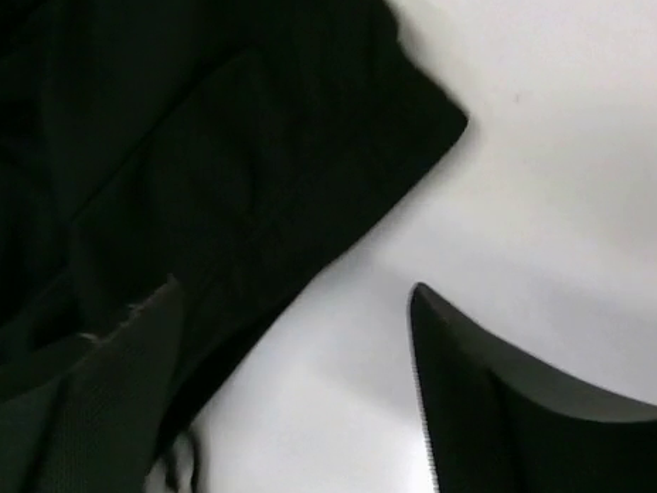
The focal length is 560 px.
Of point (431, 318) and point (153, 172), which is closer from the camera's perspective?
point (431, 318)

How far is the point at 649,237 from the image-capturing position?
0.712ft

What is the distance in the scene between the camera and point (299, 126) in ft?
0.717

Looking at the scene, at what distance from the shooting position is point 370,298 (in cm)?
24.3

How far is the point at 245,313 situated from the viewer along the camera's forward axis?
0.747 ft

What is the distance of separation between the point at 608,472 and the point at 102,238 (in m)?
0.215

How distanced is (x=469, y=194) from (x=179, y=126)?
0.121 m

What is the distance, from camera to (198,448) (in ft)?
0.900

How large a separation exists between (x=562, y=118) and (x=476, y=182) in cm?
4.0

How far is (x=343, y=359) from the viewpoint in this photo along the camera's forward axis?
25.1 cm

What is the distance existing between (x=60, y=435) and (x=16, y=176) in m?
0.218

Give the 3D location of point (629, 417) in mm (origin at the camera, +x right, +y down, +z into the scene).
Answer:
(34, 19, 64)

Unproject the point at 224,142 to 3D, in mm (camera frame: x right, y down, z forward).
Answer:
(-42, -42, 221)

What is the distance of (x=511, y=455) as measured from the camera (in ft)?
0.237

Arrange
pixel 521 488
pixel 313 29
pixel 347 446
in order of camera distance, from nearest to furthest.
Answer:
pixel 521 488, pixel 313 29, pixel 347 446

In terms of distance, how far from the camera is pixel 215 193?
22.3cm

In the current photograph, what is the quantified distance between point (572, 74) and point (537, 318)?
0.320ft

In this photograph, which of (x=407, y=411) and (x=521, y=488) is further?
(x=407, y=411)

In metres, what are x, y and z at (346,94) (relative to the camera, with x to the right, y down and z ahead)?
(0.007, -0.060, 0.217)

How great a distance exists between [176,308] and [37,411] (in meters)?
0.071

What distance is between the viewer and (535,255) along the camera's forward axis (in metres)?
0.227

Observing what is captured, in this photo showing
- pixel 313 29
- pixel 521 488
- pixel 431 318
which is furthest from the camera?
pixel 313 29

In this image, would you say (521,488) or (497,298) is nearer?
(521,488)
